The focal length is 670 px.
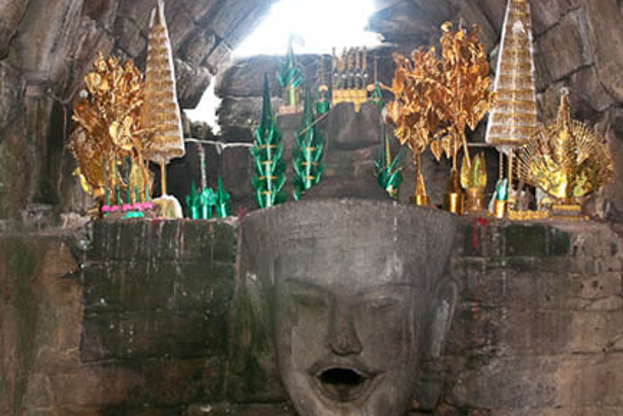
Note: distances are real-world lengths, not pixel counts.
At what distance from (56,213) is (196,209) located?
74 cm

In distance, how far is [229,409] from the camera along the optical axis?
3216 millimetres

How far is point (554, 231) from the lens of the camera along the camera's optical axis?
326 cm

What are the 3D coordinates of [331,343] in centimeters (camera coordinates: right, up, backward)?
(8, -52, -262)

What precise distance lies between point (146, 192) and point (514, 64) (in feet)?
7.28

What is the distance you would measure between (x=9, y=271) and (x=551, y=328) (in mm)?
2552

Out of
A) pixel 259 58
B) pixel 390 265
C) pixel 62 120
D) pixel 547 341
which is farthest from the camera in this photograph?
pixel 259 58

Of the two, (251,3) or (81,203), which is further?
(251,3)

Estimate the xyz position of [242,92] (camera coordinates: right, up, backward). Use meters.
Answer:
(-0.71, 1.18, -6.98)

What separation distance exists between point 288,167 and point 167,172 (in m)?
1.04

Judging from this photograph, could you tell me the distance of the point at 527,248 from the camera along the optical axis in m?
3.24

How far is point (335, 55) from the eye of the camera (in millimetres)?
6134

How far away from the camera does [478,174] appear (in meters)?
3.73

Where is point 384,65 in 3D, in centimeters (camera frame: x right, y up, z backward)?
(74, 144, -679)

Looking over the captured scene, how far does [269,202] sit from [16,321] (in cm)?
138

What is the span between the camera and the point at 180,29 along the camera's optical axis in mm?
5206

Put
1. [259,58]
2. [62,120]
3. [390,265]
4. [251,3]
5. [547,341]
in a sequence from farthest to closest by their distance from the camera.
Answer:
1. [259,58]
2. [251,3]
3. [62,120]
4. [547,341]
5. [390,265]

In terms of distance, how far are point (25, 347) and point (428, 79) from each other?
2.53 metres

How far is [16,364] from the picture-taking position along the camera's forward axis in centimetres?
319

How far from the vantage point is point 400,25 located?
21.4ft

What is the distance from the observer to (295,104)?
20.9 feet

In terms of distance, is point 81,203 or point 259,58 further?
point 259,58

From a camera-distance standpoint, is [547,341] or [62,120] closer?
[547,341]
